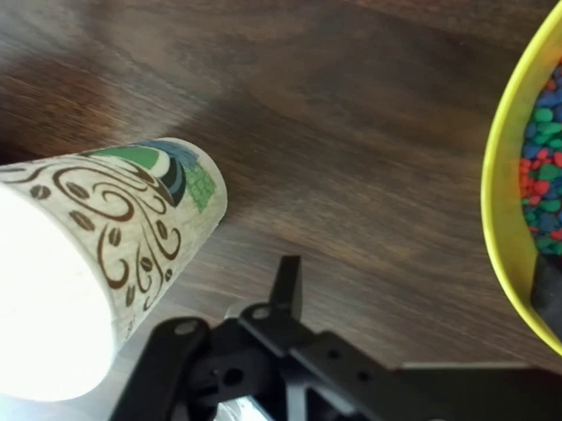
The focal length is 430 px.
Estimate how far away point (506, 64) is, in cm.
18.4
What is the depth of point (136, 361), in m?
0.299
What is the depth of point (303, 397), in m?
0.096
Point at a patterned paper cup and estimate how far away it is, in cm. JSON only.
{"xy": [91, 221], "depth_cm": 13.5}
